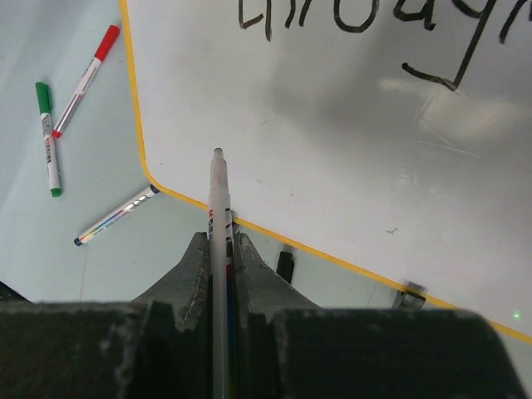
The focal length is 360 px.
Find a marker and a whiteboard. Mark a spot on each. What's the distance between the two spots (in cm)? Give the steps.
Marker: at (113, 31), depth ≈ 39.7 cm
Whiteboard: at (387, 120), depth ≈ 19.6 cm
Gap across the image ≈ 26.0 cm
Depth gap = 39.7 - 19.6 = 20.1 cm
Total distance = sqrt(gap across the image^2 + depth gap^2) = sqrt(26.0^2 + 20.1^2) = 32.9 cm
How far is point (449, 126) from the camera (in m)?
0.18
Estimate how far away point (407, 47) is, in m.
0.17
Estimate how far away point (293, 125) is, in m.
0.23
